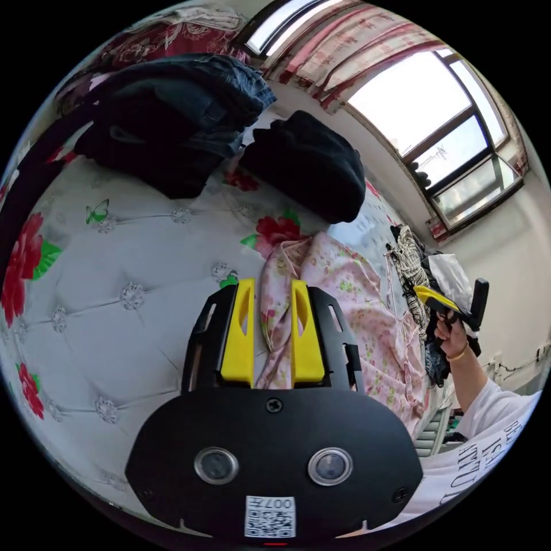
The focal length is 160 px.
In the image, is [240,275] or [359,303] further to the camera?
[359,303]

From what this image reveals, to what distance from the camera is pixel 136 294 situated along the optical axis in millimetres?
174

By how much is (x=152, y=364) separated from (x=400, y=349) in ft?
2.127

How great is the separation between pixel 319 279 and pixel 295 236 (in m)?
0.118

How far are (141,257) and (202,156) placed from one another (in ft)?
0.857

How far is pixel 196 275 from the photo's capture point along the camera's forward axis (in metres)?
0.231

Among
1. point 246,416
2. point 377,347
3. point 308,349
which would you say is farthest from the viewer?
point 377,347

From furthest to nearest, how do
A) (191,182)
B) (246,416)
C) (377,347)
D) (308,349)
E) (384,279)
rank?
(384,279) > (377,347) > (191,182) > (308,349) > (246,416)

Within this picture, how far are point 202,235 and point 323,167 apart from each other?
0.288m

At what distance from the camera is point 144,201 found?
0.219 meters

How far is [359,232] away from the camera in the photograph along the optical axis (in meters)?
0.602

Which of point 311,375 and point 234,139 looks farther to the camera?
point 234,139

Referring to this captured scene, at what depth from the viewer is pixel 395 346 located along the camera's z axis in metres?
0.393

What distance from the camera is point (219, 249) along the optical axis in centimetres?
26.7

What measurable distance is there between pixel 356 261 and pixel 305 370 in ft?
1.549

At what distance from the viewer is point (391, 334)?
39.2cm

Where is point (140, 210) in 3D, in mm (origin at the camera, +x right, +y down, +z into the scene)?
(-243, -124, 210)

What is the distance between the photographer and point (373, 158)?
49.58 inches

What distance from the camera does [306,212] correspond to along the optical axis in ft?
1.462

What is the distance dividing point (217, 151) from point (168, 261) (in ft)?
0.958

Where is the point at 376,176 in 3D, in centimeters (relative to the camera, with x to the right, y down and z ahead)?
(114.9, -118.7, 141.7)

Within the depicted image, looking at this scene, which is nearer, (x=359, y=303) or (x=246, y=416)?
(x=246, y=416)

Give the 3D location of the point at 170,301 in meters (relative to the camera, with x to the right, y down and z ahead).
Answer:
(-0.149, 0.030, 0.198)
